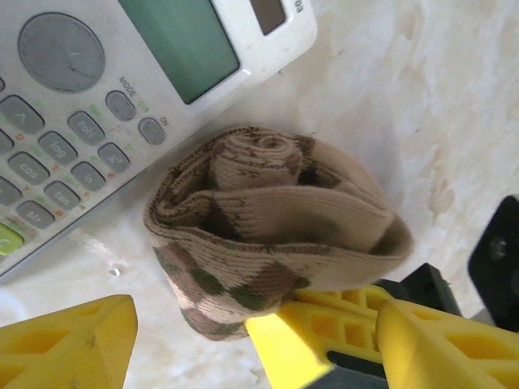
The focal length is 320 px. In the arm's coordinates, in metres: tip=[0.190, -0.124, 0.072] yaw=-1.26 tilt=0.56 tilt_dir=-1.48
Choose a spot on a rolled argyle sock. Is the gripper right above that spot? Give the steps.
Rolled argyle sock: at (268, 235)
Going straight down, the gripper lands at: (236, 285)
Error right in the image ≈ 0.013 m
Error up in the image ≈ 0.015 m
Image right, in the arm's axes = (cos(yaw), sin(yaw)) = (cos(-1.26), sin(-1.26)) = (0.306, -0.952)
Image up, in the arm's axes = (-sin(yaw), cos(yaw)) = (0.952, 0.306)
Move = error right · image right + error up · image up = 0.013 · (0.306, -0.952) + 0.015 · (0.952, 0.306) = (0.018, -0.008) m
New position = tip + move = (0.190, -0.124) + (0.018, -0.008) = (0.208, -0.132) m
Length of the move = √(0.018² + (-0.008)²) = 0.01970 m
Lined up (within 0.02 m)? 0.01970 < 0.02, so yes
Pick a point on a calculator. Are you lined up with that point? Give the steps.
Calculator: at (97, 105)
Going straight down, the gripper lands at: (236, 285)
Error right in the image ≈ -0.024 m
Error up in the image ≈ 0.054 m
Image right, in the arm's axes = (cos(yaw), sin(yaw)) = (cos(-1.26), sin(-1.26)) = (0.306, -0.952)
Image up, in the arm's axes = (-sin(yaw), cos(yaw)) = (0.952, 0.306)
Move = error right · image right + error up · image up = -0.024 · (0.306, -0.952) + 0.054 · (0.952, 0.306) = (0.044, 0.039) m
New position = tip + move = (0.190, -0.124) + (0.044, 0.039) = (0.234, -0.085) m
Length of the move = √(0.044² + 0.039²) = 0.059 m
Lined up (within 0.02 m)? 0.059 ≥ 0.02, so no
